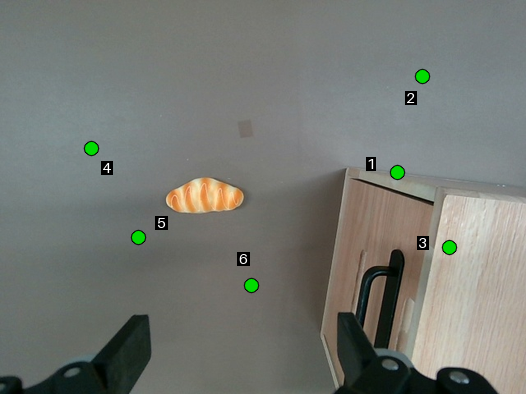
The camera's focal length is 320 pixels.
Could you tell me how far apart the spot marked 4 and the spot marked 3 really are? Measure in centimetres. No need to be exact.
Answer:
58 centimetres
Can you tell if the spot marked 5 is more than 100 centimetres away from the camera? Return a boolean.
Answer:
False
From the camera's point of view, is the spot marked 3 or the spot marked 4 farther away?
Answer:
The spot marked 4
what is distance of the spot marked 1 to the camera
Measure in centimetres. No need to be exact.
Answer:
59 centimetres
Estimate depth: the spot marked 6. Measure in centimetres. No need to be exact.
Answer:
62 centimetres
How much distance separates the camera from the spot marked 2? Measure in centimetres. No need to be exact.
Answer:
56 centimetres
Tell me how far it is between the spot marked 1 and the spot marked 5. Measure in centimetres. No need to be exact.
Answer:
50 centimetres
